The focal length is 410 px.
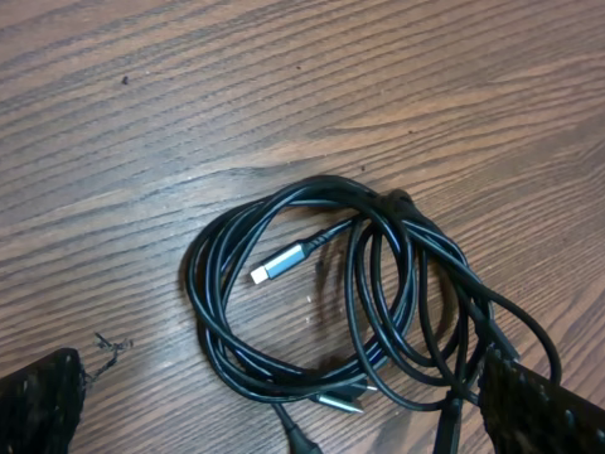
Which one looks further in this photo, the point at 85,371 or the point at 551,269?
the point at 551,269

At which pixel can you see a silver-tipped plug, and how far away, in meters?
(284, 262), 0.198 meters

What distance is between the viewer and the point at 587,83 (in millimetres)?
344

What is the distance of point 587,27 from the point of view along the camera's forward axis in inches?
14.09

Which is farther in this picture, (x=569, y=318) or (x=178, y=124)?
(x=569, y=318)

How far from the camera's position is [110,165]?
7.55 inches

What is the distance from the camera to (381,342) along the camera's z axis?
188 mm

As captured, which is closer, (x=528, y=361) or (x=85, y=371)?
(x=85, y=371)

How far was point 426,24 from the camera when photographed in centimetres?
28.6

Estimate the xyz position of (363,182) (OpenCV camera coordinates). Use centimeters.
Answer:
(3.6, -2.6, 24.4)

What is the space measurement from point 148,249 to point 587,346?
29.8cm

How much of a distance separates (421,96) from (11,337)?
26.3cm

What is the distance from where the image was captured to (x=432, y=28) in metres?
0.289

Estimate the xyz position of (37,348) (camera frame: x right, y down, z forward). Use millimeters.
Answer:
(-112, 51, 168)

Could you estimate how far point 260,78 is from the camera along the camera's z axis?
0.755 feet

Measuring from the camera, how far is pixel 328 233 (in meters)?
0.206

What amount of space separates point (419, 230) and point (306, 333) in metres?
0.085

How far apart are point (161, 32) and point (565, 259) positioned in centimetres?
30.2
